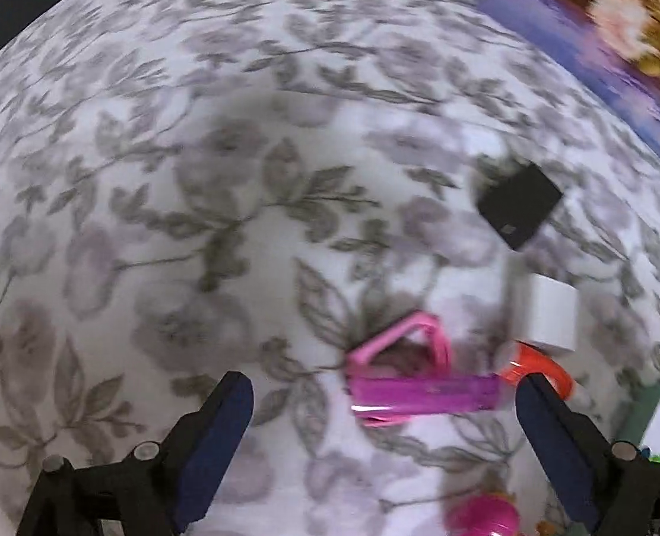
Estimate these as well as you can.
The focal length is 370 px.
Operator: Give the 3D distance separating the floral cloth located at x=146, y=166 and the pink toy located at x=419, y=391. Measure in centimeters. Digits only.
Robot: 22.4
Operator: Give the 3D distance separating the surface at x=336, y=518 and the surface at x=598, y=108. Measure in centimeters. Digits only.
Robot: 43.9
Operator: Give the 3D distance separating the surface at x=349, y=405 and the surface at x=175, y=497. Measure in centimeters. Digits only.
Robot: 13.3
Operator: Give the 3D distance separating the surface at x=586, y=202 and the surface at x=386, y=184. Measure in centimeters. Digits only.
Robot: 16.7
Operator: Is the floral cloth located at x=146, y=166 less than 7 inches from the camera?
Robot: No.
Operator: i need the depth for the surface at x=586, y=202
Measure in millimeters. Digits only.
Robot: 236
